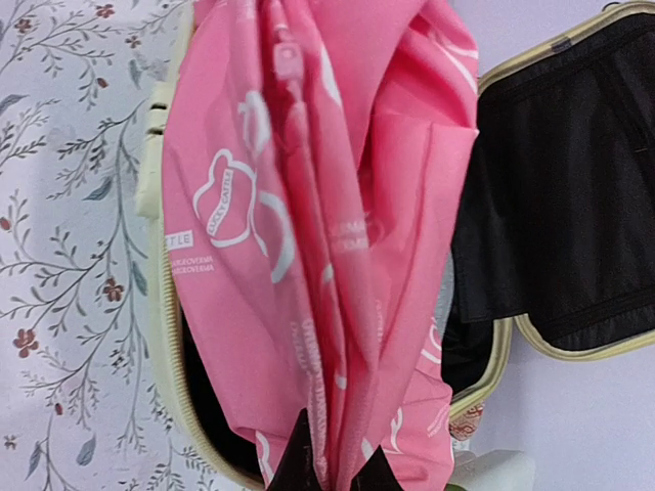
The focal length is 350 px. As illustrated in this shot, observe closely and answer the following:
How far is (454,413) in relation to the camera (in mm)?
258

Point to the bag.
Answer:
[308,257]

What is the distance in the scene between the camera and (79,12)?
201 millimetres

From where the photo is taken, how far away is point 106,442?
17.8 cm

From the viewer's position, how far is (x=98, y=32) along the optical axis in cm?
21.5

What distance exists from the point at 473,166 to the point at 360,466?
0.443 m

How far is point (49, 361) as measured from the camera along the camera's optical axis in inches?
6.53

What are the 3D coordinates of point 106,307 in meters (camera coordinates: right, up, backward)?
(-0.152, -0.044, -0.202)

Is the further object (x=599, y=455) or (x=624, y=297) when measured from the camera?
(x=599, y=455)

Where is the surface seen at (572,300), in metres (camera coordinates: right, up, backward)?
(0.299, -0.070, -0.353)

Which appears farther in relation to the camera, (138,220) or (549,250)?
(549,250)

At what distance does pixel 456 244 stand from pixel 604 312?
0.210 m

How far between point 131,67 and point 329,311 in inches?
11.18

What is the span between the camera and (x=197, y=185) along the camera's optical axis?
9.8 cm

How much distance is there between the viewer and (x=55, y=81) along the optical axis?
18.9cm

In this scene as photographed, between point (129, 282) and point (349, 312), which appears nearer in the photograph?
point (349, 312)

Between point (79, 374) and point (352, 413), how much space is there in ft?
0.683

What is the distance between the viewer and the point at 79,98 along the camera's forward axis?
20.3 centimetres
